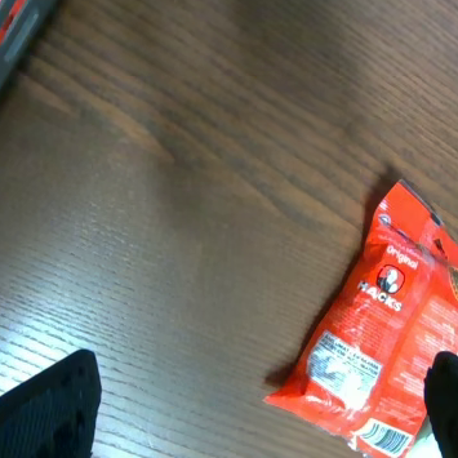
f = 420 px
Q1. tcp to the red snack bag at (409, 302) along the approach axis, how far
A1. It's 145 mm.

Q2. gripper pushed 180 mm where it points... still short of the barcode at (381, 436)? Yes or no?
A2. no

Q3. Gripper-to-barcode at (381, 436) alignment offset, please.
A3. Jog 79 mm right and 168 mm down.

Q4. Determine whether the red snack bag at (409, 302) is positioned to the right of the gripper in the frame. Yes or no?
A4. yes

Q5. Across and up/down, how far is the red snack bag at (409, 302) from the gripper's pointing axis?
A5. You'd move 95 mm right and 87 mm down.

